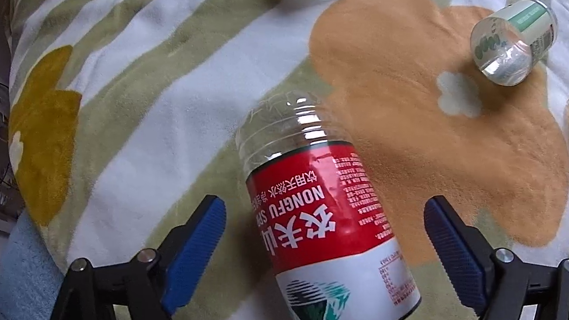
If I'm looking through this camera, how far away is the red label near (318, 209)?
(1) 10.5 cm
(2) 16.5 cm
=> 1
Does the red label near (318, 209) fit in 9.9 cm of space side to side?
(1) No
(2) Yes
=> 2
